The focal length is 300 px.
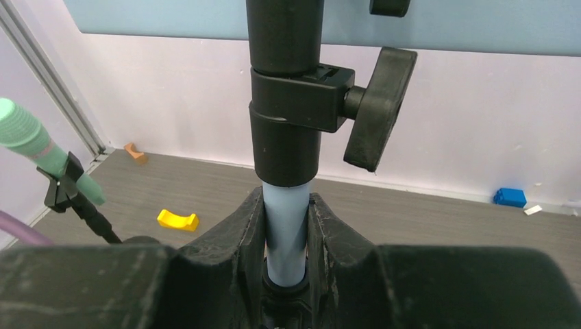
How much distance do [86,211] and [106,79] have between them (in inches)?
14.95

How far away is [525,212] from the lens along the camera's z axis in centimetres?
55.5

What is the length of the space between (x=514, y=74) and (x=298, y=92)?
51.3 centimetres

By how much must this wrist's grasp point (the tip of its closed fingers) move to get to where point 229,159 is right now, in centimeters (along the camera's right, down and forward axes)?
(-15.1, -3.2, 58.4)

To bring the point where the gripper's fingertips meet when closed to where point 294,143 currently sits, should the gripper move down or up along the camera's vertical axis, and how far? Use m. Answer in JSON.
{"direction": "up", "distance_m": 0.024}

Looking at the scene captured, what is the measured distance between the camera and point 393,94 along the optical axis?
0.080 m

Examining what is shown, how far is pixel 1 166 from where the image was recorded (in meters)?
0.627

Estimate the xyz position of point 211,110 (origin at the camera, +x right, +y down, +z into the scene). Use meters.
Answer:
(-0.177, -0.120, 0.649)

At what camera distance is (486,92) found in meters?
0.476

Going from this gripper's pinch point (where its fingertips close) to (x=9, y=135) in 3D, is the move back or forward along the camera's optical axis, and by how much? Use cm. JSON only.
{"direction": "forward", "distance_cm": 17.2}

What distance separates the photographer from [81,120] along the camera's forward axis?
2.522 feet

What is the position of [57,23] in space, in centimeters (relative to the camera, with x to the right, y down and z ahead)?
(-47.7, -28.8, 59.7)

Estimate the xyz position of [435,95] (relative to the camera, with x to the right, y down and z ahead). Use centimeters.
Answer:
(24.4, -11.9, 50.2)

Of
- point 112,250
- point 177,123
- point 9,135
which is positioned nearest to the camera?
point 112,250

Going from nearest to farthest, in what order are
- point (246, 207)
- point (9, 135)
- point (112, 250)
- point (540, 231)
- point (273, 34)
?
point (112, 250)
point (273, 34)
point (246, 207)
point (9, 135)
point (540, 231)

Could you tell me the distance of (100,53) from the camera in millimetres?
621

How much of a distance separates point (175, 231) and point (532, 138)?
681 millimetres

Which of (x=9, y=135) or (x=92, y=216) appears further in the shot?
(x=92, y=216)

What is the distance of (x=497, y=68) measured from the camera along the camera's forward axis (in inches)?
17.71

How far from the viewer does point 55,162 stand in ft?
1.251

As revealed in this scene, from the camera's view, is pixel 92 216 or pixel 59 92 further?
pixel 59 92

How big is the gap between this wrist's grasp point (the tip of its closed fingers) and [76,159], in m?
0.408

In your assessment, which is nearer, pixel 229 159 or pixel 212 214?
pixel 212 214

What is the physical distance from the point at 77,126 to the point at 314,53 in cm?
89.4

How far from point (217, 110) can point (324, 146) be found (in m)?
0.245

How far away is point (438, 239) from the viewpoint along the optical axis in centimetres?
53.1

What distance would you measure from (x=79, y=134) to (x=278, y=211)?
878 mm
